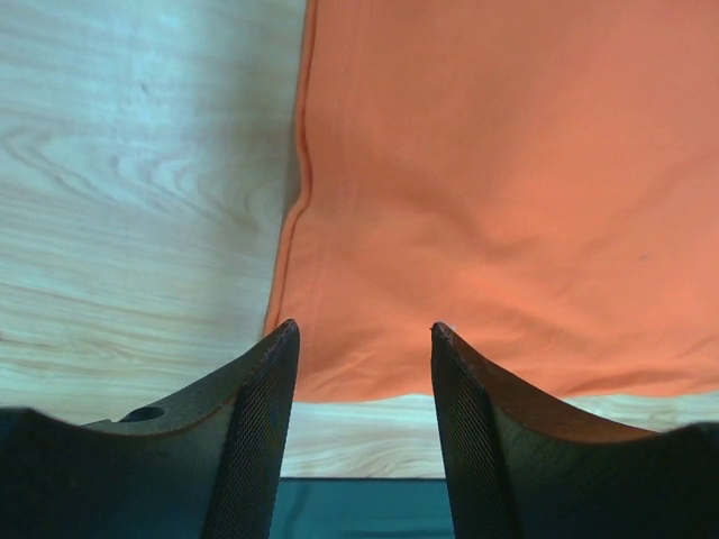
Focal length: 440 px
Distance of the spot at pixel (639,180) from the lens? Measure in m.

Somewhere near 0.204 metres.

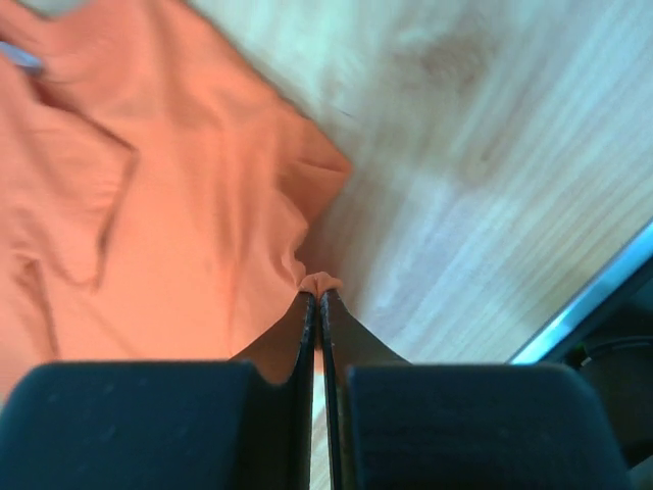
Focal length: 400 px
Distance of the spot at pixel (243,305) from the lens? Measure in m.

Somewhere near 0.268 metres.

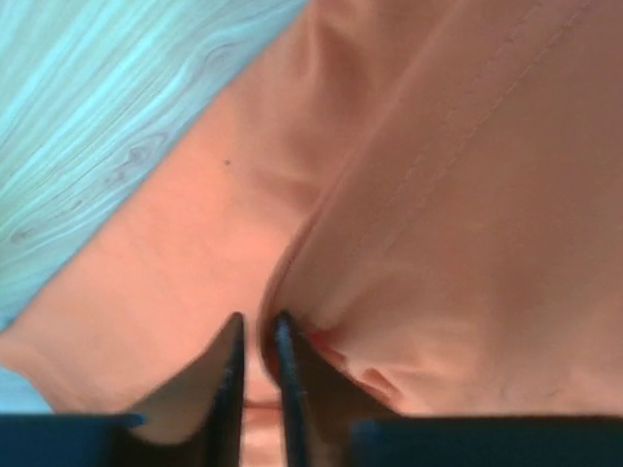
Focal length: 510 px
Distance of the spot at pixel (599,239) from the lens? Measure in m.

Somewhere near 0.125 metres.

